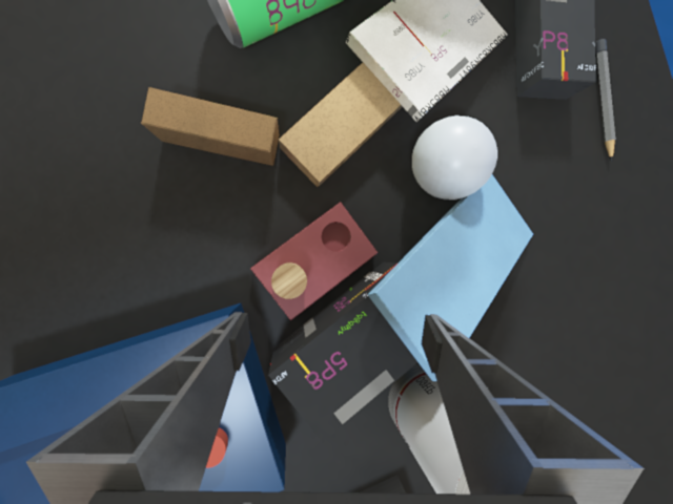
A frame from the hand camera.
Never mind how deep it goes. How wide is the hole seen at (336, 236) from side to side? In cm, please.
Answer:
2.2
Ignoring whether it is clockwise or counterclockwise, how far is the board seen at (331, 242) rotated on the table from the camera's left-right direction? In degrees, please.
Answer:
37
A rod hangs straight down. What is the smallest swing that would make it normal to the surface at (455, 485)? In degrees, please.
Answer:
89
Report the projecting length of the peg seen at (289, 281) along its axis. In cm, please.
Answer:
1.9
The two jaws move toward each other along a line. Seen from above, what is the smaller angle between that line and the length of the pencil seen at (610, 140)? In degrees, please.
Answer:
83
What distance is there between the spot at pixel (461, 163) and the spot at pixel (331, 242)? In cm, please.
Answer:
10.3
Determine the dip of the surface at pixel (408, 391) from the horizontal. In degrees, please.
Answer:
90
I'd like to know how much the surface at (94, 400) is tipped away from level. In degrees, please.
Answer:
0
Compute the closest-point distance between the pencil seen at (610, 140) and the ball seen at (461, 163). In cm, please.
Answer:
13.0
